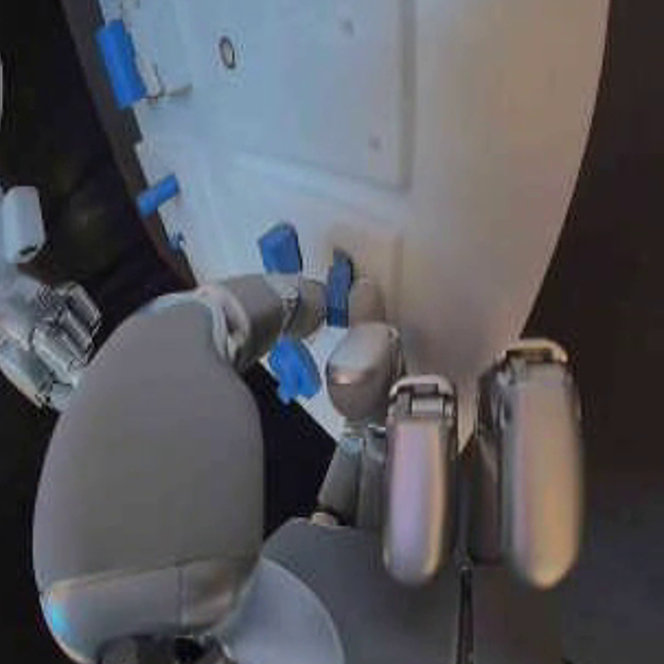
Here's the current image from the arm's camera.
| est. distance pixel [215, 150] to the task board located at [430, 44] | 14.3 cm |
